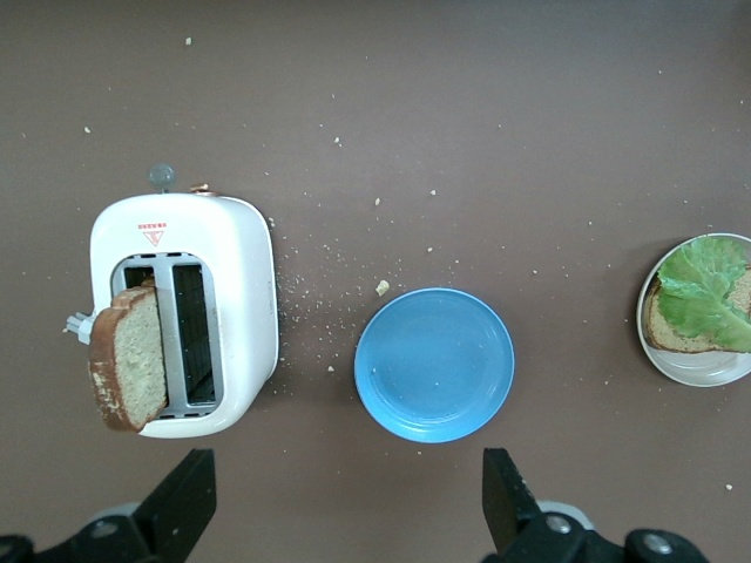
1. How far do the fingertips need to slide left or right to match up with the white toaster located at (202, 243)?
Left: 5.6 in.
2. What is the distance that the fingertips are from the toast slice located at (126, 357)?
About 10.0 in.
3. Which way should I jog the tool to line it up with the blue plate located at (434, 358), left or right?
Right.
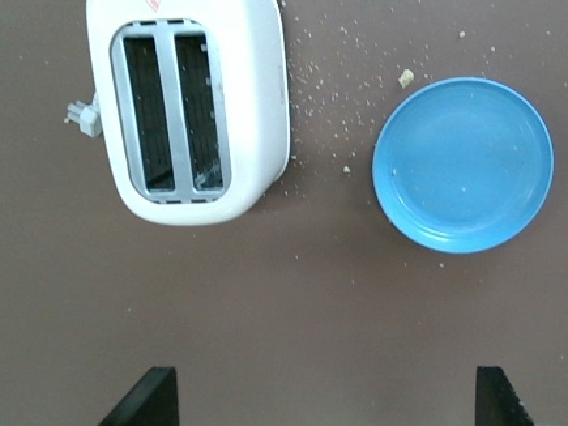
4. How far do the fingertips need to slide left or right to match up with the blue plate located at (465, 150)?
Right: 5.0 in.
